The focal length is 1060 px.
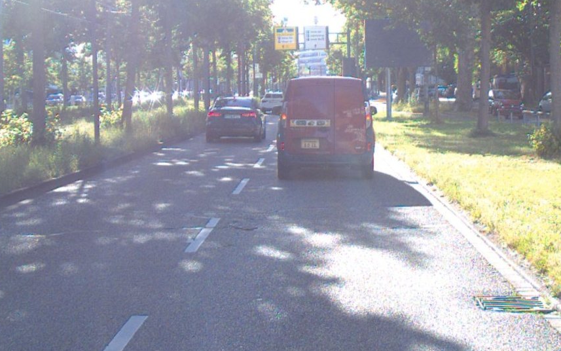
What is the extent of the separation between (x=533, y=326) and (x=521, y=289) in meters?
1.37

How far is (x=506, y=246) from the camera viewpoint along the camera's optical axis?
34.2ft

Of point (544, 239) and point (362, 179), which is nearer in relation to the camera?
point (544, 239)

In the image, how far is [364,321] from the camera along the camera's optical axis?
7.34 metres

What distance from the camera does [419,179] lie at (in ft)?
61.7

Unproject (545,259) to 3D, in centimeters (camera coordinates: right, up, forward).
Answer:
(234, -71, 928)

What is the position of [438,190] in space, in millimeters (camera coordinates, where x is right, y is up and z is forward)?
(2464, -218, 16410)

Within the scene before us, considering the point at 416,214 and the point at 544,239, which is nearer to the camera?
the point at 544,239

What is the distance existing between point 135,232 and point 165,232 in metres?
0.34

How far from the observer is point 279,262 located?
983 centimetres

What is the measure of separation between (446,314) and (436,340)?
3.15 feet

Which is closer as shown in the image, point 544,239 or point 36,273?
point 36,273

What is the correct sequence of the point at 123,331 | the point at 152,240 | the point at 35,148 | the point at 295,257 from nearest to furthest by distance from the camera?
the point at 123,331, the point at 295,257, the point at 152,240, the point at 35,148

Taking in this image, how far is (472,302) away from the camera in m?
8.09

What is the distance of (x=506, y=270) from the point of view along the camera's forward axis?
30.9 feet

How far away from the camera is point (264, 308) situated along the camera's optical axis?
7.77 meters

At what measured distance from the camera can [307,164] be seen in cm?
1800

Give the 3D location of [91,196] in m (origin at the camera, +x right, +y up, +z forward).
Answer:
(-2.86, -0.29, 16.27)

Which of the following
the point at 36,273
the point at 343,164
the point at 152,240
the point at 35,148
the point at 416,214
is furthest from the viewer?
the point at 35,148

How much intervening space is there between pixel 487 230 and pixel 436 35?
103 feet

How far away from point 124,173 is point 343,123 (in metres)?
4.96

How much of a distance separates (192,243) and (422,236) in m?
2.50

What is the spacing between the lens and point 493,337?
6.91 meters
